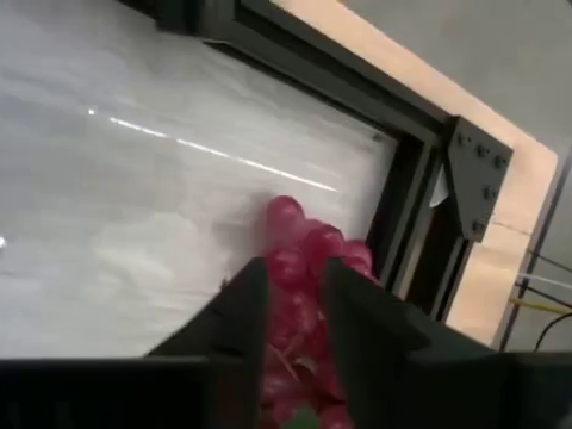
Prompt: What depth would a depth sensor at the camera report for the spot at pixel [252, 171]?
(A) 31.5 centimetres
(B) 17.0 centimetres
(C) 107.6 centimetres
(D) 58.2 centimetres
Response: (B)

Prompt: Which is closer to the camera if you compare the spot at pixel [534, 97] and the spot at pixel [466, 30]?
(A) the spot at pixel [534, 97]
(B) the spot at pixel [466, 30]
Response: (B)

Prompt: How far does the camera sit from the spot at pixel [103, 261]?
(A) 1.4 centimetres
(B) 3.1 centimetres
(C) 14.5 centimetres
(D) 6.7 centimetres
Response: (C)

Prompt: Tell me the distance between the spot at pixel [466, 30] and the spot at pixel [534, 97].
(A) 5.7 centimetres
(B) 8.9 centimetres
Response: (B)

Prompt: What's the distance from my viewpoint to the spot at pixel [222, 157]?
(A) 16.1 centimetres
(B) 10.8 centimetres
(C) 24.1 centimetres
(D) 35.9 centimetres
Response: (A)

